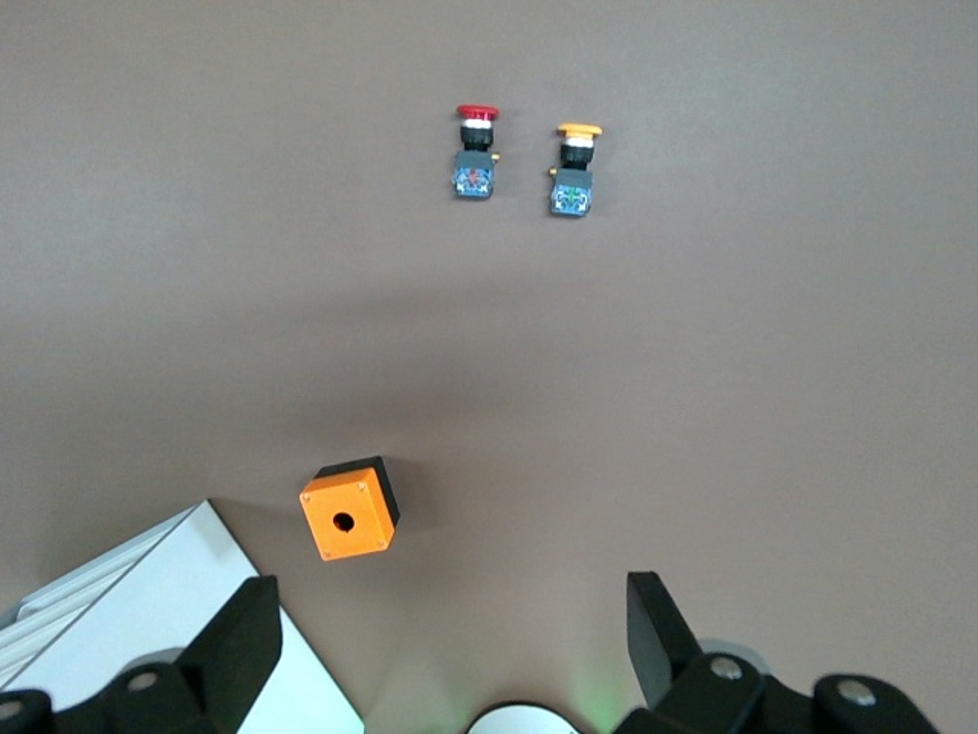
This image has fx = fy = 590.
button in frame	yes
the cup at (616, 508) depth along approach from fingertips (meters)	not in view
